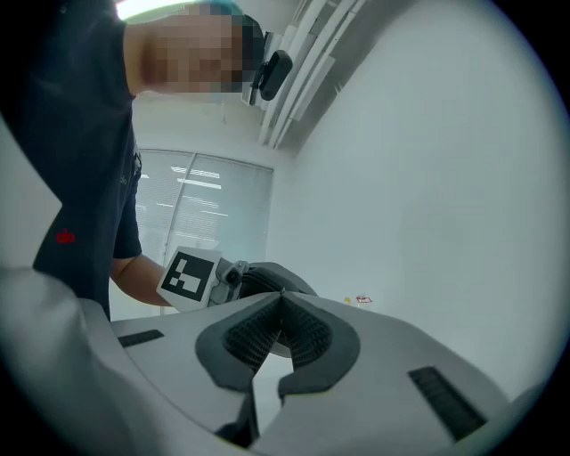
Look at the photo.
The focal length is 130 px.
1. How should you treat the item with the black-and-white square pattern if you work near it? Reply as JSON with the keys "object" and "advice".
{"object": "item with a black-and-white square pattern", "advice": "Avoid bumping it, and keep the patterned face clean, unscratched and uncovered so cameras can read it."}
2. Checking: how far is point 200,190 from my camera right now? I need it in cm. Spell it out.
One hundred forty-eight centimetres.
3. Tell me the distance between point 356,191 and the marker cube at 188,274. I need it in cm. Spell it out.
Eighty-two centimetres.
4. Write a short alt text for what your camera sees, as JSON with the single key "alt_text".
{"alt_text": "Fisheye view past dark gripper fingers of a person in a dark T-shirt beside a pale surface, with a black-and-white square marker near their hand."}
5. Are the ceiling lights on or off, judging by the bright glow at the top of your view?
On
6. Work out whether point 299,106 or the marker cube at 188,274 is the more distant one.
Point 299,106.
